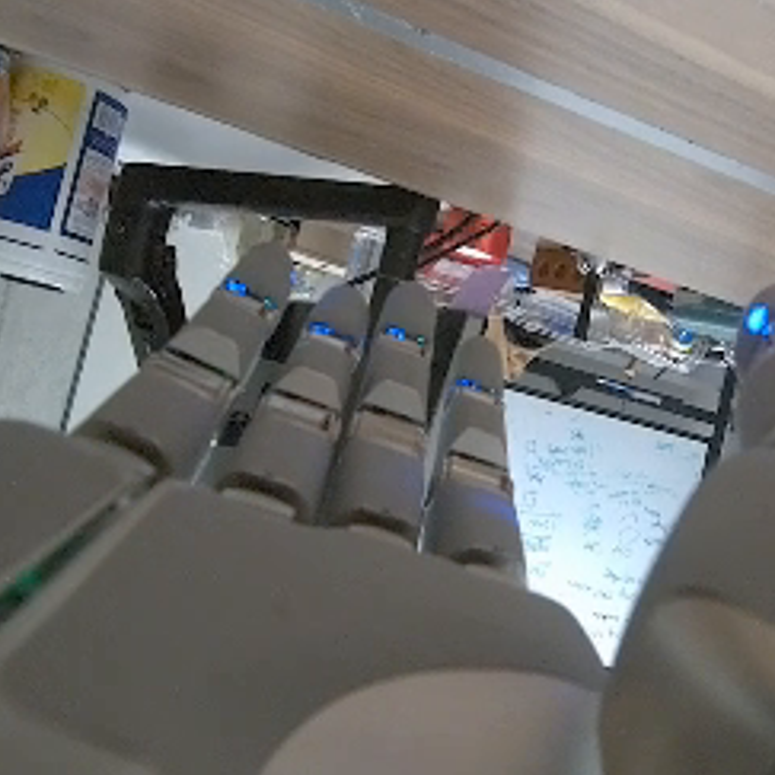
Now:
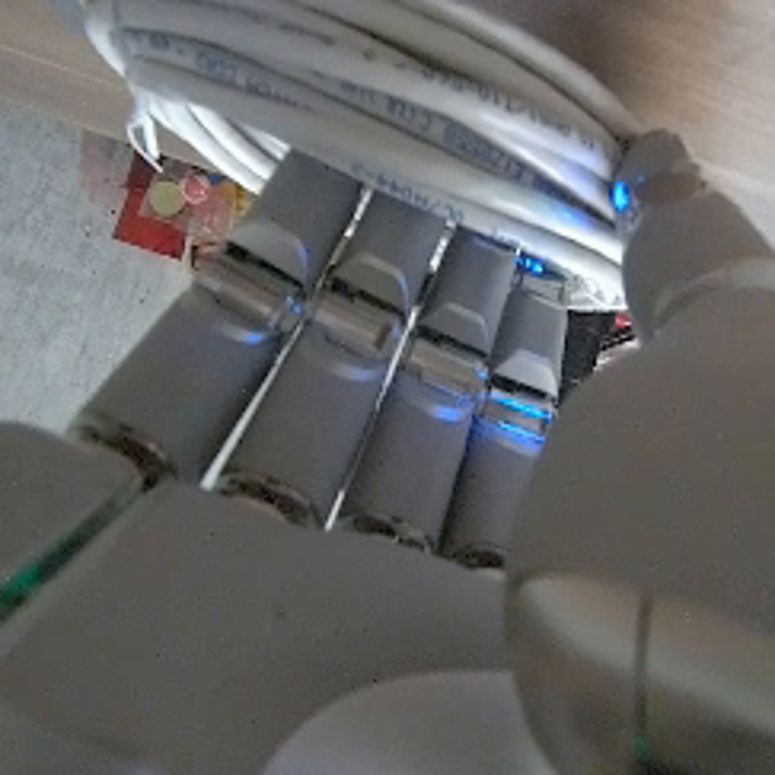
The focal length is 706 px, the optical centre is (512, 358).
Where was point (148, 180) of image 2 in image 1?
out of view
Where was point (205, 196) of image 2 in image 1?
out of view
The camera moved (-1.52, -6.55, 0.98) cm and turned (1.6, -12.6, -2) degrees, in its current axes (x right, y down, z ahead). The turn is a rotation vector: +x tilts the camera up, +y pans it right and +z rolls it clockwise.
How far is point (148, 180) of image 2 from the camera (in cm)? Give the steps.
Same point in image 1: out of view, so can't triangulate
Estimated depth ≈ 76.5 cm
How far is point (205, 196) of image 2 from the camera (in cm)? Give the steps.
Same point in image 1: out of view, so can't triangulate
Estimated depth ≈ 75.6 cm
